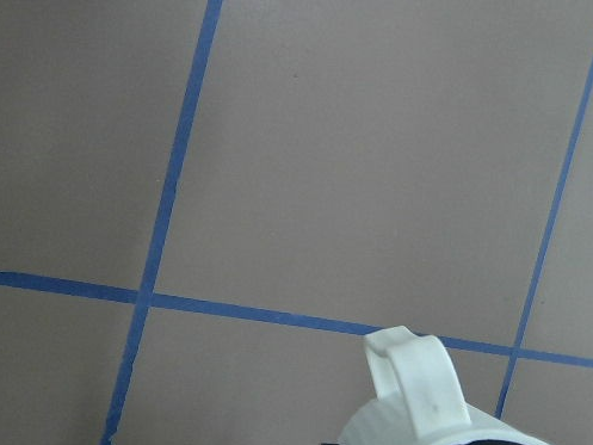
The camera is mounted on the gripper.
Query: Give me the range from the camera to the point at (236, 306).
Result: 42.4 cm
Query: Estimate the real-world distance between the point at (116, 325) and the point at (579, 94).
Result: 49.7 cm
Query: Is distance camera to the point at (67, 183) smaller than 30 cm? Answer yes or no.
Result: No
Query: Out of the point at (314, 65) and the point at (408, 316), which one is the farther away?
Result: The point at (408, 316)
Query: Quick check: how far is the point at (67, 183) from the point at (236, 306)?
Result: 15.1 cm
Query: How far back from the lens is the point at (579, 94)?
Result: 56.9 cm
